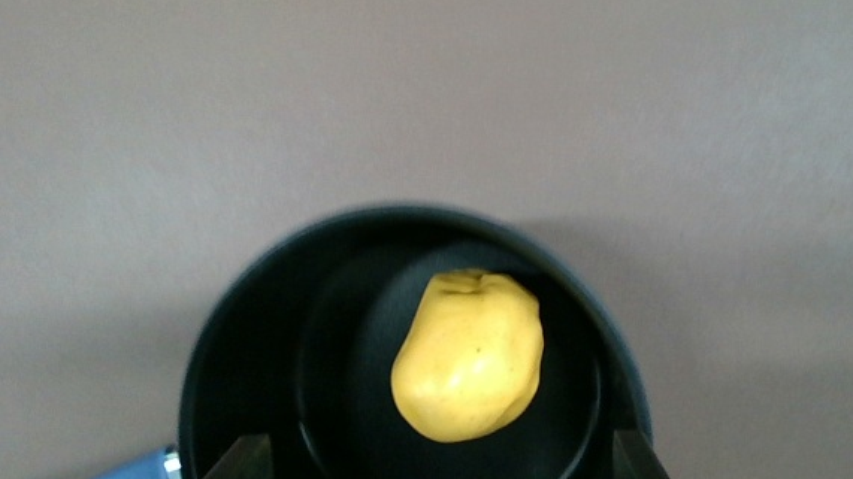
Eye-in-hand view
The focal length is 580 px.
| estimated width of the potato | 5 cm |
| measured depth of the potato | 21 cm |
